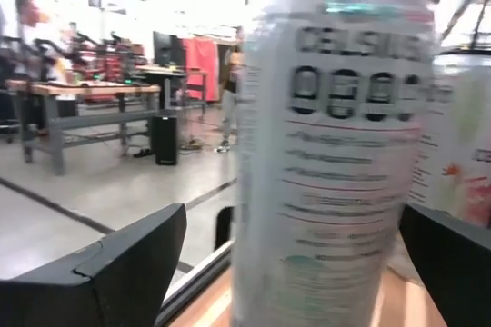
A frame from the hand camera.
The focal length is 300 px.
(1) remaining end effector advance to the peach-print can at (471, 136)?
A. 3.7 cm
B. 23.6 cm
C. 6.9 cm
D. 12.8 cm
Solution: C.
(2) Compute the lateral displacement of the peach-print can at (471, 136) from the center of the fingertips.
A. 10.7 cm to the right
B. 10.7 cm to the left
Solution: A.
